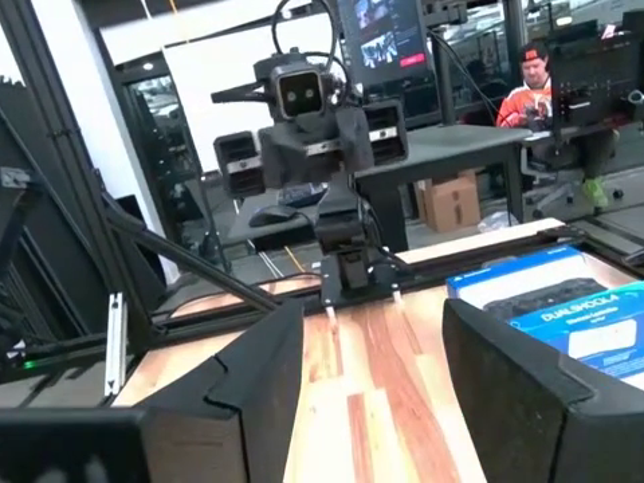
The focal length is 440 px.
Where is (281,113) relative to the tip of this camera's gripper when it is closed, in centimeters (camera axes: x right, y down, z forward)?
(-5.6, -14.8, 33.2)

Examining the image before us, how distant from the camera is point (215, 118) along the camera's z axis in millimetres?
3154

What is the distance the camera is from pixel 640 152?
3285 mm

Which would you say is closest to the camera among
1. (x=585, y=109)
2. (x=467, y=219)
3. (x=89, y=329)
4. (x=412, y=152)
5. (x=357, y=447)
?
(x=357, y=447)

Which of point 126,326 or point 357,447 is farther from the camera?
point 126,326

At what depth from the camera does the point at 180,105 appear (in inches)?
125.84

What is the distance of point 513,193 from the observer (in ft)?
8.320

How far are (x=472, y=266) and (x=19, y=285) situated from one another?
2.783 meters

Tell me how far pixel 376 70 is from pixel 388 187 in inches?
15.73

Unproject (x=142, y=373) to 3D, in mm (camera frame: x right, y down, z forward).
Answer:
(-259, 191, 636)

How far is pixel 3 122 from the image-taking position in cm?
250.0

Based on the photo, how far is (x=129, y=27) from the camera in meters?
3.105

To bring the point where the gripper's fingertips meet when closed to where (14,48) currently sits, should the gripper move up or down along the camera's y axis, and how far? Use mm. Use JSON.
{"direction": "up", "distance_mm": 267}

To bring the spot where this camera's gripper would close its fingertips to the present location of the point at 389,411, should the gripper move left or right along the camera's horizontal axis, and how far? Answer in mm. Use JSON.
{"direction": "right", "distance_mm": 55}

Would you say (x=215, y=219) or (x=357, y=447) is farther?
(x=215, y=219)

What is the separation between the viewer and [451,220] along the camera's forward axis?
3.265 meters

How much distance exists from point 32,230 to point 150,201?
116.7 cm

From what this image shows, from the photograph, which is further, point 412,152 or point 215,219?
point 215,219

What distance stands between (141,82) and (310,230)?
118.33 inches

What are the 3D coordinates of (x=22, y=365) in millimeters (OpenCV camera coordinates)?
(-489, 203, 721)

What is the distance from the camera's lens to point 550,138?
6.789ft

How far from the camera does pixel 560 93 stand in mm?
1950

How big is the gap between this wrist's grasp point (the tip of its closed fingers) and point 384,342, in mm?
469

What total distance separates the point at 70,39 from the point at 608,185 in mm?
4095

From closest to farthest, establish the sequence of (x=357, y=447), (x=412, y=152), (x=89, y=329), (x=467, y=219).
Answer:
(x=357, y=447) → (x=412, y=152) → (x=89, y=329) → (x=467, y=219)

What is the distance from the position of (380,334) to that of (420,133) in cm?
98.7

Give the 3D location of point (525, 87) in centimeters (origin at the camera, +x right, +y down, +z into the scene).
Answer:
(144.5, -109.1, 301.2)
